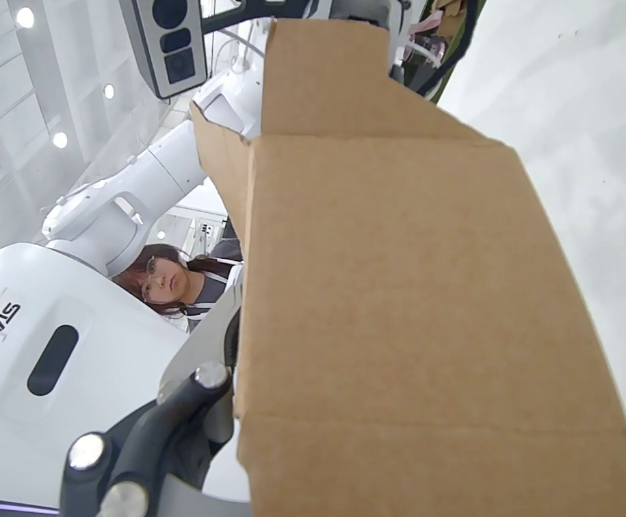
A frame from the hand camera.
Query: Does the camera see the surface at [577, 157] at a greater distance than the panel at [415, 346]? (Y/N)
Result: Y
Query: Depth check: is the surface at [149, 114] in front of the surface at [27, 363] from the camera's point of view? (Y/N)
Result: N
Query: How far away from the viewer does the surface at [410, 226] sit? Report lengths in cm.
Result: 8.3
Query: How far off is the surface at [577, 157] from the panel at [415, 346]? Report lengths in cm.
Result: 35.1
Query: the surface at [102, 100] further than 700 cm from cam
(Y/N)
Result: N
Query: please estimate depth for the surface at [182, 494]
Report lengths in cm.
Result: 5.4
